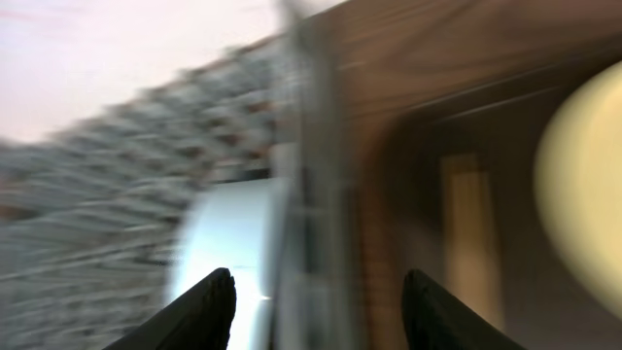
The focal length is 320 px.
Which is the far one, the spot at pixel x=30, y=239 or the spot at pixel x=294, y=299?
The spot at pixel x=30, y=239.

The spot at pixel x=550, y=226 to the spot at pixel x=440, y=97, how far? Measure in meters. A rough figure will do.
0.12 m.

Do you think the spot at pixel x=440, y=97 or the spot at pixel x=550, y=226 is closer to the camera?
The spot at pixel x=550, y=226.

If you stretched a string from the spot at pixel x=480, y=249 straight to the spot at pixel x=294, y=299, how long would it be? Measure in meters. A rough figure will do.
0.13 m.

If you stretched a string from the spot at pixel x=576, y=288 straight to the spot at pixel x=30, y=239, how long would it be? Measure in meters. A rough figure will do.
0.61 m.

